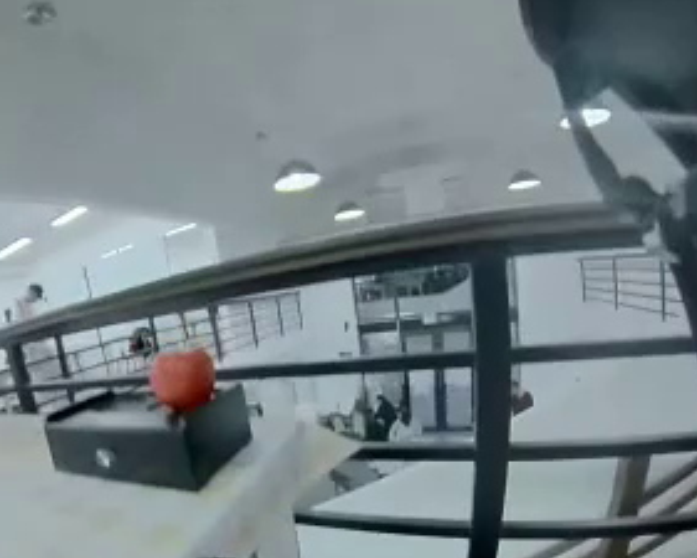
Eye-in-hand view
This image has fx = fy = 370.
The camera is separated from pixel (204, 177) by 5.19 m.
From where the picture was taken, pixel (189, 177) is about 4.83 m away.
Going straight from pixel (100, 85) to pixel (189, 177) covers 1.70 m.
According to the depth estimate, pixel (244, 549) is 0.29 m from the camera.
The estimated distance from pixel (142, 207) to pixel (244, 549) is 4.31 m.
